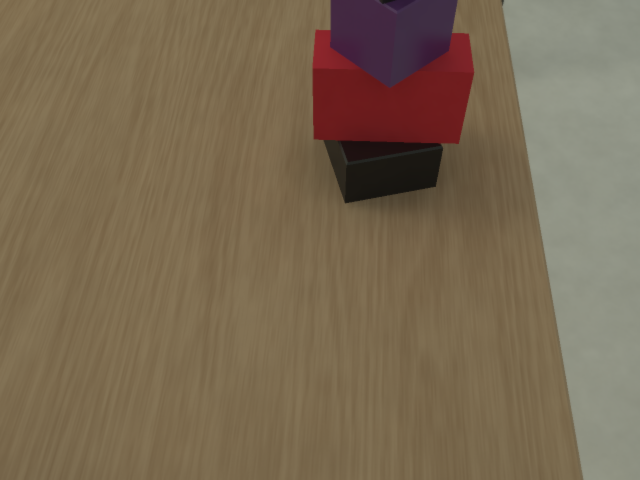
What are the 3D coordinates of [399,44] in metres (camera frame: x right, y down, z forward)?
(0.037, -0.091, 0.320)

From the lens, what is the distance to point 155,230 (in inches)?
15.45

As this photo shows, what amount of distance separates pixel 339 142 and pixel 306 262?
0.07 m

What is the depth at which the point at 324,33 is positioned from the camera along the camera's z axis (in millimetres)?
365

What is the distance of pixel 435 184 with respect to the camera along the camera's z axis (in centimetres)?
40.8

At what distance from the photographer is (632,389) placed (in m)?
1.15

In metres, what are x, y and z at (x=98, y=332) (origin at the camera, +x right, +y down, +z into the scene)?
(-0.114, 0.048, 0.352)

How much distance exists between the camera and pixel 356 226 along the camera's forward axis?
394mm

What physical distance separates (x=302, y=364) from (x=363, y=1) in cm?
17.6

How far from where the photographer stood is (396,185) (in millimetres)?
401

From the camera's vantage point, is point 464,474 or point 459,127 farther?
point 459,127

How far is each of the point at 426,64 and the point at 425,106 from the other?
2.5 centimetres

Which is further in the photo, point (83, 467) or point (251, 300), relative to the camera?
point (251, 300)

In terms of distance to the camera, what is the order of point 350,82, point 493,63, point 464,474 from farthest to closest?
point 493,63 → point 350,82 → point 464,474

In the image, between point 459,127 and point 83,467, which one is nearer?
point 83,467

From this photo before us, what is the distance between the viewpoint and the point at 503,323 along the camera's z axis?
354 millimetres

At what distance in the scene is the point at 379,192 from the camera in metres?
0.40

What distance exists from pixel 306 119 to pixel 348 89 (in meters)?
0.09

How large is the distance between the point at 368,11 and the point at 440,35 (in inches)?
1.71

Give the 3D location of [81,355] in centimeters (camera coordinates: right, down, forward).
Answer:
(-12.0, 5.8, 34.4)

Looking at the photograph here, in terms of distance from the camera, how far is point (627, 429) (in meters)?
1.10

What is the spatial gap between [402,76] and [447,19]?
0.114ft

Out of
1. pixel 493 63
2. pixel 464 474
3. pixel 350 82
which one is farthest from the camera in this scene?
pixel 493 63
